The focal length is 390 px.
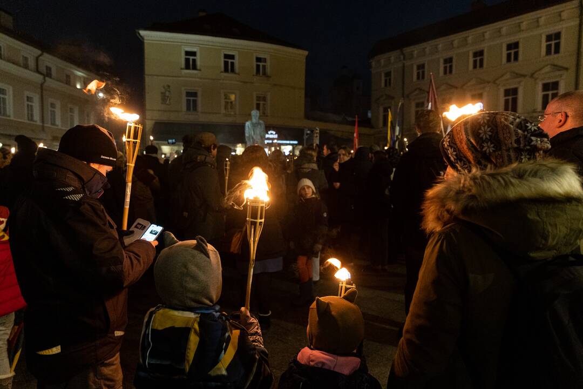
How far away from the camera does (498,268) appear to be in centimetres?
130

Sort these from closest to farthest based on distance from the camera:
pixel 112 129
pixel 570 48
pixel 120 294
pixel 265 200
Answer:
pixel 120 294 < pixel 265 200 < pixel 570 48 < pixel 112 129

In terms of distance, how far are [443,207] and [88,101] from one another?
1540 inches

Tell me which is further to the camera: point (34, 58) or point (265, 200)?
point (34, 58)

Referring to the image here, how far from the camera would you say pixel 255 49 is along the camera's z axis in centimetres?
3023

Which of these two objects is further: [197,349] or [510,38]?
[510,38]

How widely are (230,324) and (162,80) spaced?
29.7 m

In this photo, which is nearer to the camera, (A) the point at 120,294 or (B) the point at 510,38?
(A) the point at 120,294

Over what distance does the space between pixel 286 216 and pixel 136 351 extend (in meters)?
2.27

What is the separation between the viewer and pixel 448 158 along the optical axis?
1670 millimetres

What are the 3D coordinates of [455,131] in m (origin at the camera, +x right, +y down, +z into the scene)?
(0.67, -0.26, 1.59)

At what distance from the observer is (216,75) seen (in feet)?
96.8

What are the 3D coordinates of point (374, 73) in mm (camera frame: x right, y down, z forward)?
(7813, -11376, 36562)

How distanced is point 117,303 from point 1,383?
5.20 ft

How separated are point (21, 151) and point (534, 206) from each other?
5.40 metres

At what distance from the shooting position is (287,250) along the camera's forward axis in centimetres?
663

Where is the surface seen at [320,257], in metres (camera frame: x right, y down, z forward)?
(0.44, 0.96, 5.95)

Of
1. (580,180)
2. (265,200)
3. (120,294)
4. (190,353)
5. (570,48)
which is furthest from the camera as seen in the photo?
(570,48)

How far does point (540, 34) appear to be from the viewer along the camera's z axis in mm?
25156

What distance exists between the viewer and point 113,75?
355cm

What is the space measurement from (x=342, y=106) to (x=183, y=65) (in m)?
40.2

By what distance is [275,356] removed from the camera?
143 inches

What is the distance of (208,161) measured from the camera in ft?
14.5
